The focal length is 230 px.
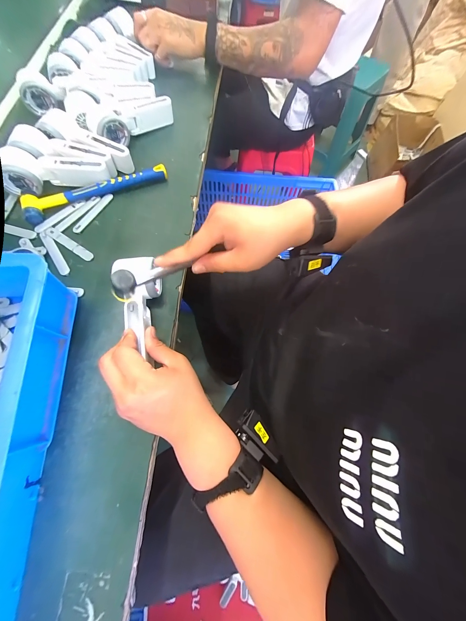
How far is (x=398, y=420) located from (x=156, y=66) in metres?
0.792

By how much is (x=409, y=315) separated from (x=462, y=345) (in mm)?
47

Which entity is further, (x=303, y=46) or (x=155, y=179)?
(x=303, y=46)

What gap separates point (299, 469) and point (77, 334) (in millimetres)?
342

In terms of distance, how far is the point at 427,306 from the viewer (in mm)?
189

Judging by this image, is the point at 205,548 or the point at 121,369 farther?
the point at 205,548

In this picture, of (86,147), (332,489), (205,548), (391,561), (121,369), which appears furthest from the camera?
(86,147)

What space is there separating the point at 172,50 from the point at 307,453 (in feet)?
2.590

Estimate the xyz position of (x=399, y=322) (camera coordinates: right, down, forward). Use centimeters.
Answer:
(15.1, 1.1, 20.5)

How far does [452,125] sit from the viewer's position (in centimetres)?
129.9

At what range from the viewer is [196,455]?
0.843 ft

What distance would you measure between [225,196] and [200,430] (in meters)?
0.984

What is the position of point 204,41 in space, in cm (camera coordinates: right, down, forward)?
(-6.2, -59.3, 49.9)

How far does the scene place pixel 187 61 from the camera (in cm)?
55.2

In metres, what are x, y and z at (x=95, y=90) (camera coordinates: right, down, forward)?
(-0.275, -0.440, 0.454)

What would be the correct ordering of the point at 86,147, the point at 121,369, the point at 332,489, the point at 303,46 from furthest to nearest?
the point at 303,46 > the point at 86,147 > the point at 121,369 > the point at 332,489

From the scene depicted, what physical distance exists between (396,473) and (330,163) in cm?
175.2

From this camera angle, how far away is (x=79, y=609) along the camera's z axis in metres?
0.234

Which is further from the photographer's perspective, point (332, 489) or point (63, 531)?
point (63, 531)

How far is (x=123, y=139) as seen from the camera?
43.7cm

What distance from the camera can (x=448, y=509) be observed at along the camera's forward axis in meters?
0.133

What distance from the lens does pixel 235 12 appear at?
1.309 m

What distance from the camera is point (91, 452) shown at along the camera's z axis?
0.280m
